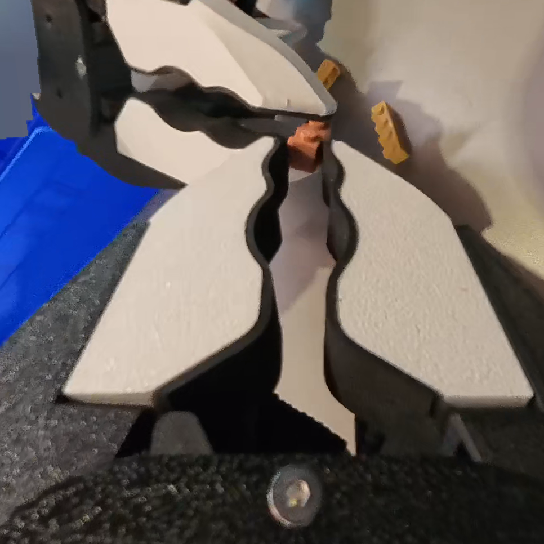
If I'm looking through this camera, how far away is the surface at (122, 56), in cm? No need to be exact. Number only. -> 18
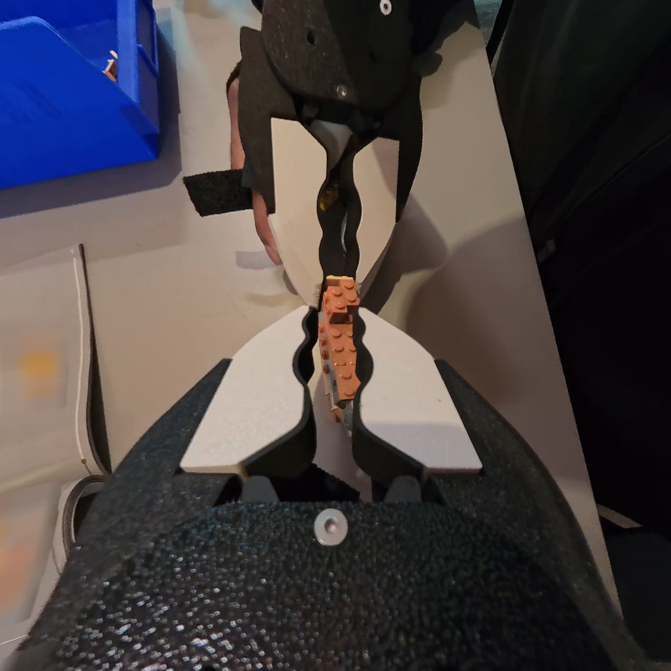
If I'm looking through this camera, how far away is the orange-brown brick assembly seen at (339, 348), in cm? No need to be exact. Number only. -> 14
